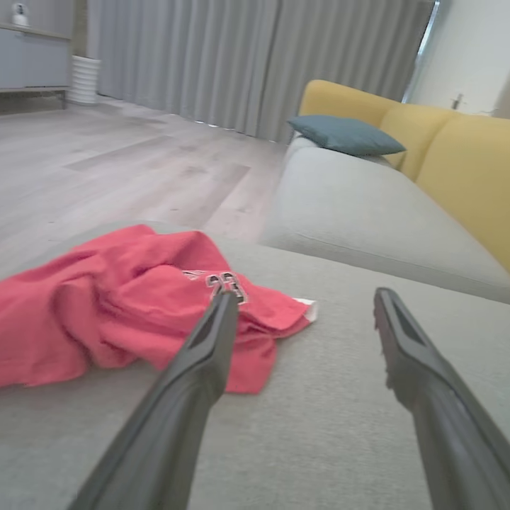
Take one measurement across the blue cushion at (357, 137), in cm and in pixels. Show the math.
True size ≈ 63.4 cm
Edge pixels: (290, 120), (404, 150)
Size in pixels = √((404 - 290)² + (150 - 120)²) = 118 px
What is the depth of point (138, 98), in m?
3.49
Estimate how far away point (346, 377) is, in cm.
29.1
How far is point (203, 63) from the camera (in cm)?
333.9
